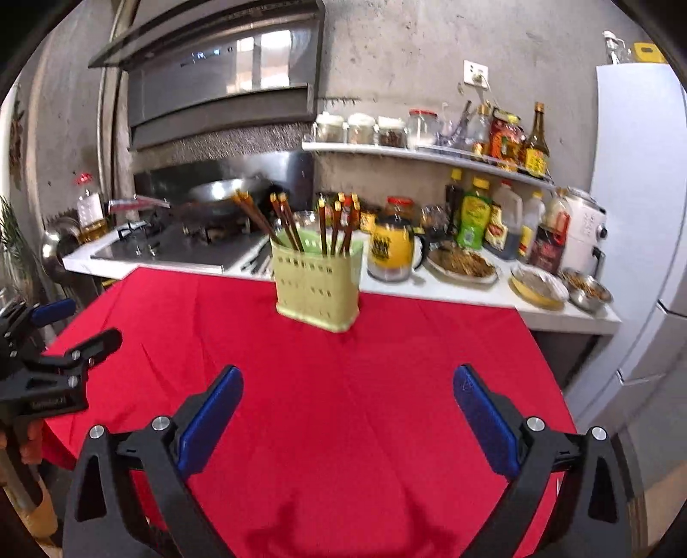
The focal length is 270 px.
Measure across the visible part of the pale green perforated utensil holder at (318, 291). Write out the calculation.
True span ≈ 15.8 cm
Opposite edges: (312, 324), (318, 233)
Apparent span = √((318 − 312)² + (324 − 233)²) = 91 px
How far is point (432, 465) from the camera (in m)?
0.239
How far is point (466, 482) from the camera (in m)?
0.215
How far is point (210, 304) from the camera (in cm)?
47.3
